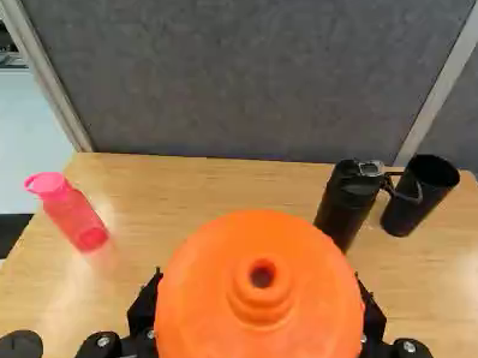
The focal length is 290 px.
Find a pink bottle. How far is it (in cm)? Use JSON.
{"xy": [65, 203], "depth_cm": 48.9}
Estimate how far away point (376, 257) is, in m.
0.599
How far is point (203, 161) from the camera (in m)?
0.768
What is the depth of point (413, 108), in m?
0.665
